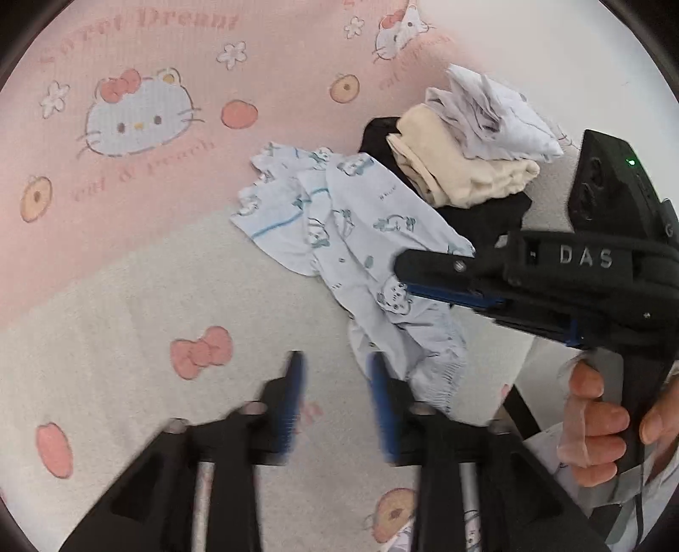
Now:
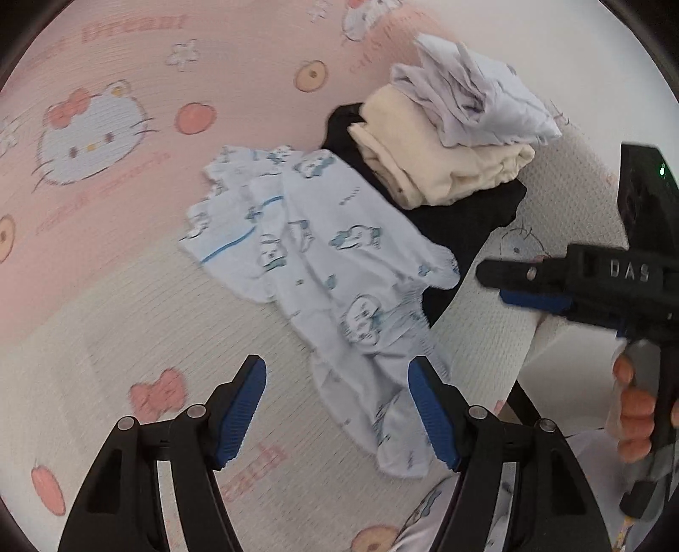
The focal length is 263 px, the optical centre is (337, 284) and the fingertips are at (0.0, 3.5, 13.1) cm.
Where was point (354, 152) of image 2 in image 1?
[389, 158]
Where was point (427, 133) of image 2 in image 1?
[453, 146]
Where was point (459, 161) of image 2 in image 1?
[477, 170]
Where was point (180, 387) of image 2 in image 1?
[224, 344]
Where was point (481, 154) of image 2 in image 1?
[495, 166]
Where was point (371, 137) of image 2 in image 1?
[405, 146]
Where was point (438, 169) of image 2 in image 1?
[460, 176]
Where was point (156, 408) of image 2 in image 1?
[198, 364]
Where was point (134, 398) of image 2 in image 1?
[174, 354]
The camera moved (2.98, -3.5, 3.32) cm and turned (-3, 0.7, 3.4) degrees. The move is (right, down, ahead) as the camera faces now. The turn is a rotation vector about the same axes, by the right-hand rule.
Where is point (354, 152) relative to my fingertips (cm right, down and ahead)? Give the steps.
Match in image 1: (389, 158)
Lens distortion: too large to triangulate
Estimated depth ~ 24.7 cm
Right of the camera ~ 1.8 cm
Down from the camera ~ -13.6 cm
Offset = (right, down, depth) - fingertips = (1.8, -13.6, 24.7) - (0.0, 3.5, 13.1) = (1.8, -17.1, 11.6) cm
Would the fingertips close on that exact spot? no
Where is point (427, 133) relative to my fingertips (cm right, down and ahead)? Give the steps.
Match in image 1: (453, 146)
Lens distortion: too large to triangulate
Estimated depth ~ 19.4 cm
Right of the camera ~ 8.0 cm
Down from the camera ~ -13.3 cm
Offset = (right, down, depth) - fingertips = (8.0, -13.3, 19.4) - (0.0, 3.5, 13.1) = (8.0, -16.8, 6.3) cm
Would the fingertips close on that exact spot? no
